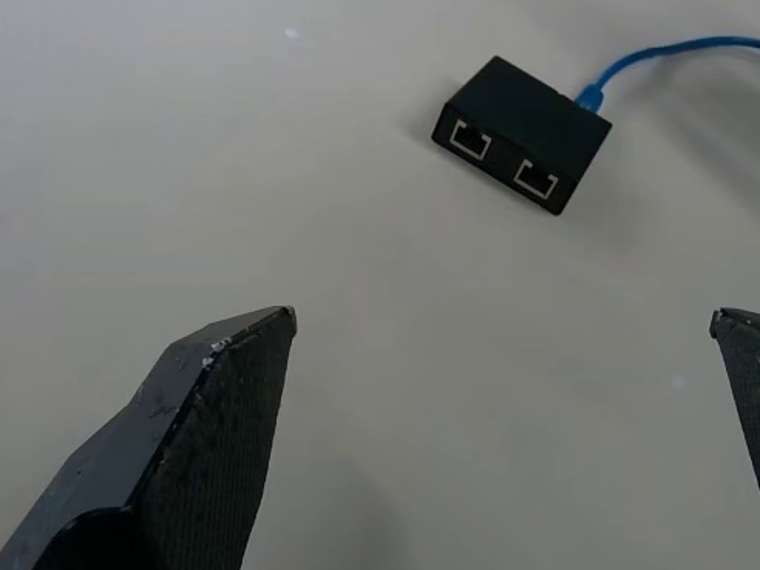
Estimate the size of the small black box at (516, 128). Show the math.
Real size ≈ 5.0 cm
Endpoints: (458, 93), (585, 170)
Apparent size = √((585 - 458)² + (170 - 93)²) = 149 px
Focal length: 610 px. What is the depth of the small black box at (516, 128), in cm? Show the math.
Distance from the camera = focal length · real size / apparent size = 610 · 5.0 / 149 = 20.5 cm
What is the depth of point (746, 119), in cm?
27.6
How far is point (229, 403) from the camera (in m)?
0.074
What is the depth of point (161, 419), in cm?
6.4
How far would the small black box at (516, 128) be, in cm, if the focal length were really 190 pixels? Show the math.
Distance from the camera = focal length · real size / apparent size = 190 · 5.0 / 149 = 6.4 cm
